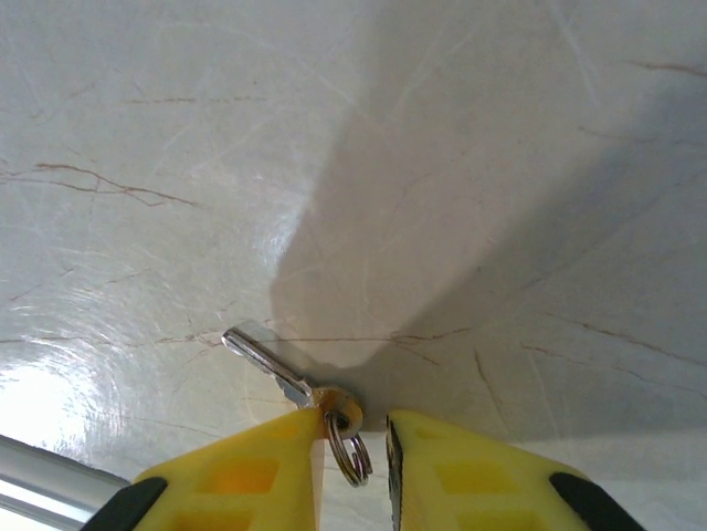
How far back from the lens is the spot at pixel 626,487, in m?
0.086 metres
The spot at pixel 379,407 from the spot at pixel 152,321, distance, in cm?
5.2 centimetres
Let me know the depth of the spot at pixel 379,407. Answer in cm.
9.0 centimetres
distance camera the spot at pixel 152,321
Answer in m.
0.093 metres
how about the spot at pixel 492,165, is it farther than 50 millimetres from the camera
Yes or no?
yes
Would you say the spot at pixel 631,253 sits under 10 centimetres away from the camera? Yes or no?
yes
